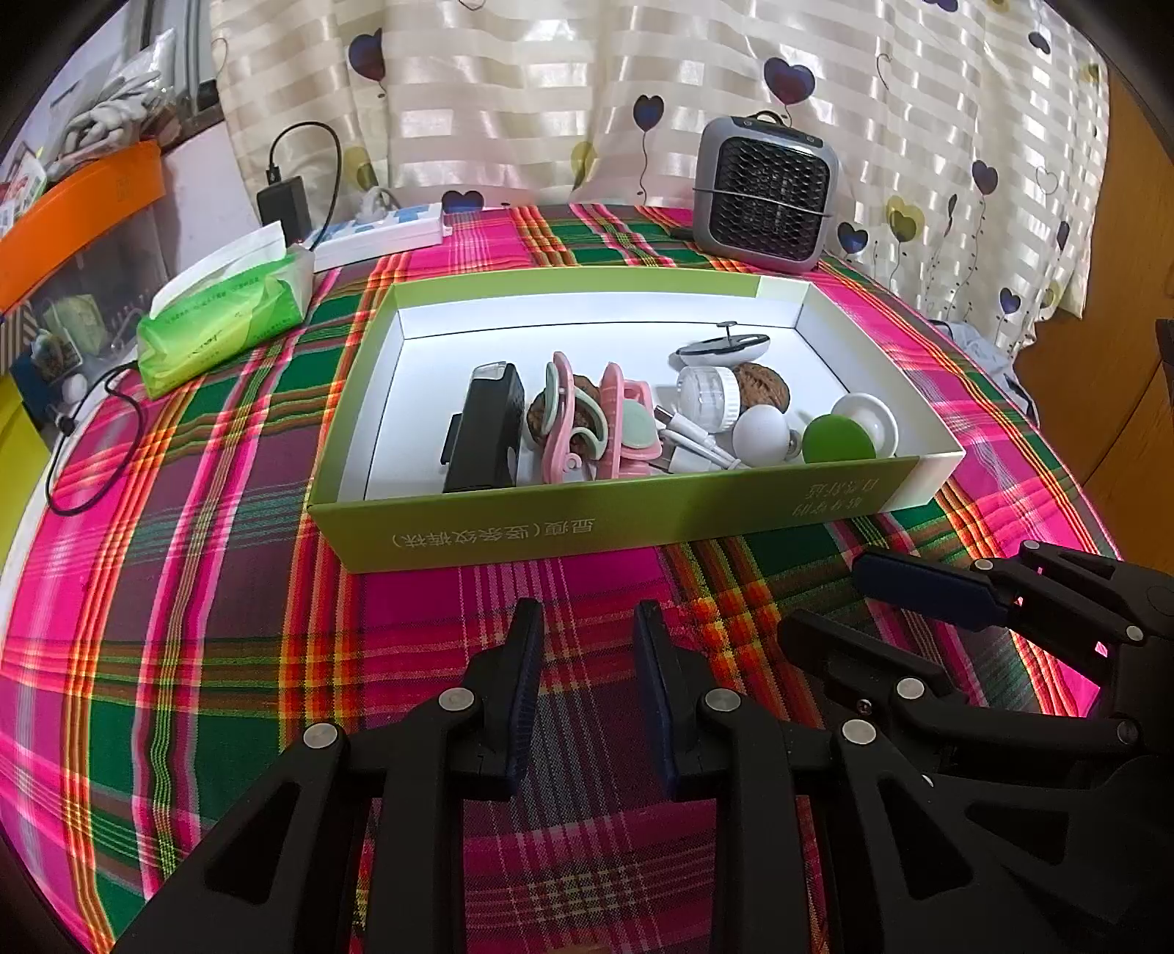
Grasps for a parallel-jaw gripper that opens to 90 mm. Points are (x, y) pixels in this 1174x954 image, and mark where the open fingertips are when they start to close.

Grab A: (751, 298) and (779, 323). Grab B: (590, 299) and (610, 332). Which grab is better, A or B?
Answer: B

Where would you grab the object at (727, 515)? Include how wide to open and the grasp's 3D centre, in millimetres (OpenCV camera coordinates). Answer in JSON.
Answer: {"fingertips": [[307, 472], [423, 431]], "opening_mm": 49, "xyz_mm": [-86, -18, 159]}

